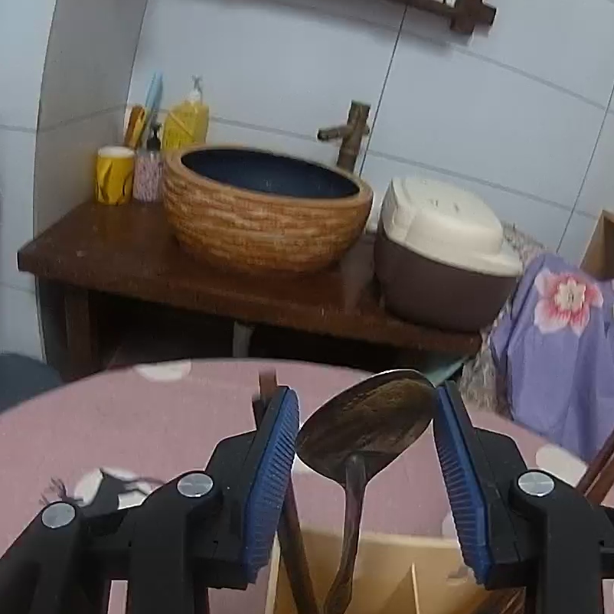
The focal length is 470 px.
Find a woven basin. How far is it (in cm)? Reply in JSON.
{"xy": [248, 210], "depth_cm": 67.2}
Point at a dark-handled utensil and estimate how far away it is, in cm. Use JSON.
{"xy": [358, 431], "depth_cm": 11.8}
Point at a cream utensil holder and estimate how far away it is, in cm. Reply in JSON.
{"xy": [413, 583], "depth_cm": 20.0}
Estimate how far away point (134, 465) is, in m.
0.359
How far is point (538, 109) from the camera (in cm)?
108.4
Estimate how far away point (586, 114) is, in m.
1.099
